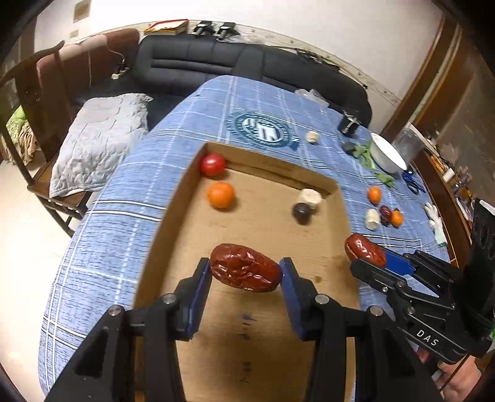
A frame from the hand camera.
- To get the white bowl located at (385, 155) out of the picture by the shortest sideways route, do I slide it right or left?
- Right.
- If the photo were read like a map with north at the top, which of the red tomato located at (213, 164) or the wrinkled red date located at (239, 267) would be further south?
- The wrinkled red date.
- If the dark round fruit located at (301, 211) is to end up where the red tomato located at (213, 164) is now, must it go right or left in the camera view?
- Left.
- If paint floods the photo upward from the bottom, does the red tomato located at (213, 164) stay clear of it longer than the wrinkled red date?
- Yes.
